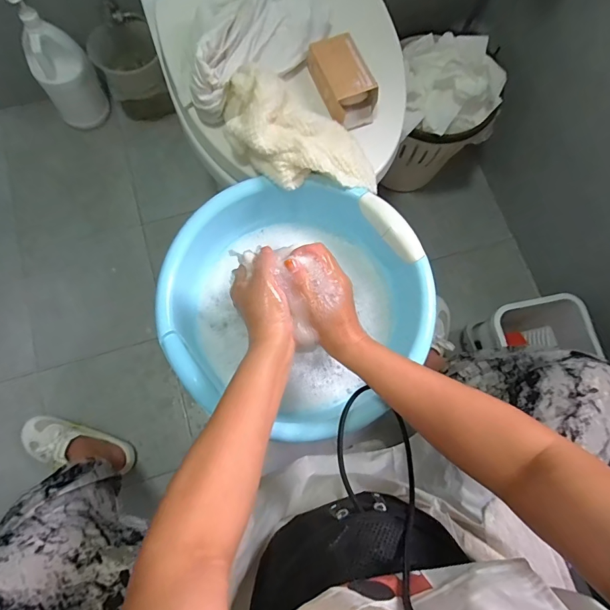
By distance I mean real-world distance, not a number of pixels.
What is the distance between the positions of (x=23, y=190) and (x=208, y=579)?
3.593 feet

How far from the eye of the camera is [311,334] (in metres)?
0.414

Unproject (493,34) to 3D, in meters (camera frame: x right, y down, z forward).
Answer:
(0.414, -0.594, 0.908)

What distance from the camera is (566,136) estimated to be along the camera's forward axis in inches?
32.14

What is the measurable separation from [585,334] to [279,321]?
71.5 centimetres

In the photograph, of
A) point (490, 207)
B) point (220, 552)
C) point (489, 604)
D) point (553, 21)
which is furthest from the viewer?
point (490, 207)

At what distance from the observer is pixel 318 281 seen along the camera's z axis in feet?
1.338

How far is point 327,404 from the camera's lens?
51.7cm

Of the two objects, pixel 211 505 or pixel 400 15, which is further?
pixel 400 15

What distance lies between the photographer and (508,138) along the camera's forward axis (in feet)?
3.142

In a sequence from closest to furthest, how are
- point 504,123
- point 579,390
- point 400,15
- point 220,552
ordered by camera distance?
point 220,552
point 579,390
point 400,15
point 504,123

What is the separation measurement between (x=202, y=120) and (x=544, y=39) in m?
0.677

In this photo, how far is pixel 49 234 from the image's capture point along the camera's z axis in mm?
978

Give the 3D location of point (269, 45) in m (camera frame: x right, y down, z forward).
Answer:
(-0.051, -0.360, 0.563)

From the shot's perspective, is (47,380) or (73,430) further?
(47,380)

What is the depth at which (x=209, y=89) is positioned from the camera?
52.3 cm

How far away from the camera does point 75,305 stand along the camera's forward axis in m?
0.942

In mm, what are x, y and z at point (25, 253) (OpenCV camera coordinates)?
(-691, -127, 959)

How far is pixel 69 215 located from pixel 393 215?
34.00 inches

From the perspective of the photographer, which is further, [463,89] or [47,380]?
[47,380]

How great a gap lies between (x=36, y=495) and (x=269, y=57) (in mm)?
701

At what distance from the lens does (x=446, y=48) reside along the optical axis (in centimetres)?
80.3

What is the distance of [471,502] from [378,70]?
2.027 feet
